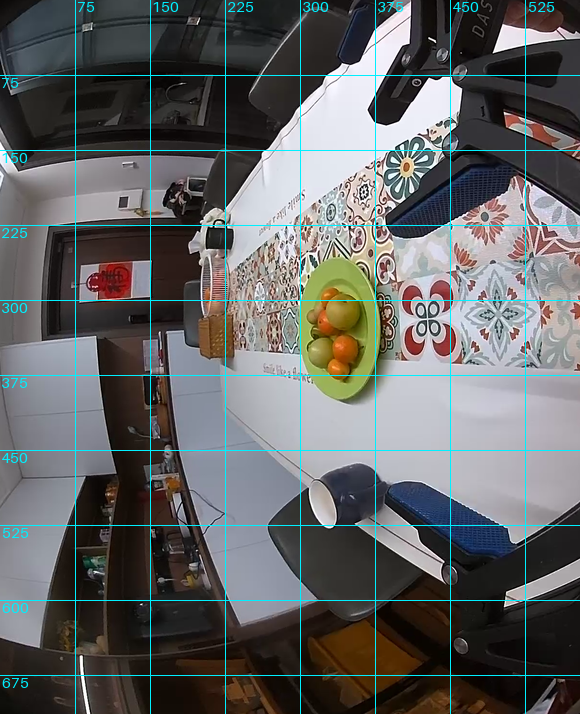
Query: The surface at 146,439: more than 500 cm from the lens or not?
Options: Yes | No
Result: No
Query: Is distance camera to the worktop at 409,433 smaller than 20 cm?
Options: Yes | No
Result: No
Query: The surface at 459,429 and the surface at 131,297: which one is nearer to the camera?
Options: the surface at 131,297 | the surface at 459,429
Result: the surface at 459,429
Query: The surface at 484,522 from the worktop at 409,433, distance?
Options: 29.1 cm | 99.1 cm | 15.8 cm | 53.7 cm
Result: 29.1 cm
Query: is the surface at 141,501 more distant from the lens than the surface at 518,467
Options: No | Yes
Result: Yes
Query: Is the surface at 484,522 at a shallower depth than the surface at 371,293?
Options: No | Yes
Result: Yes
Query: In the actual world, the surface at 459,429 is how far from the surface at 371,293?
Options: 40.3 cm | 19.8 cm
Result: 19.8 cm
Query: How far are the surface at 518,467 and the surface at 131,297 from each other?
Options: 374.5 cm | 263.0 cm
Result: 263.0 cm
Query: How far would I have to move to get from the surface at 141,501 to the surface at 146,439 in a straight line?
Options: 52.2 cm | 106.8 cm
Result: 52.2 cm
